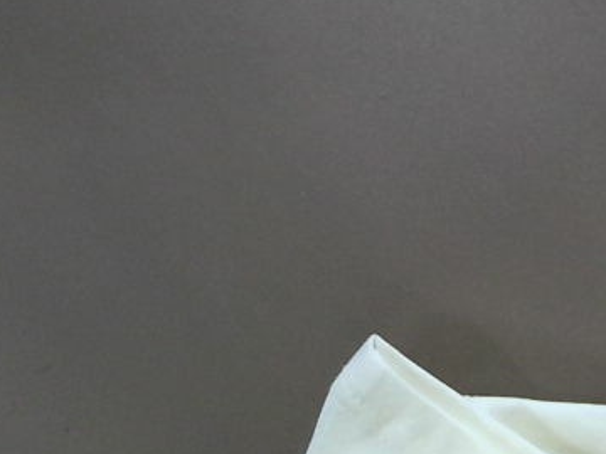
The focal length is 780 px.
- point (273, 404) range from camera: 25.3 centimeters
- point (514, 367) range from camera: 23.0 centimeters
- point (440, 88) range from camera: 23.9 centimeters
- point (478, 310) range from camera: 23.4 centimeters
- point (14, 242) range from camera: 28.4 centimeters
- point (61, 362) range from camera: 27.7 centimeters
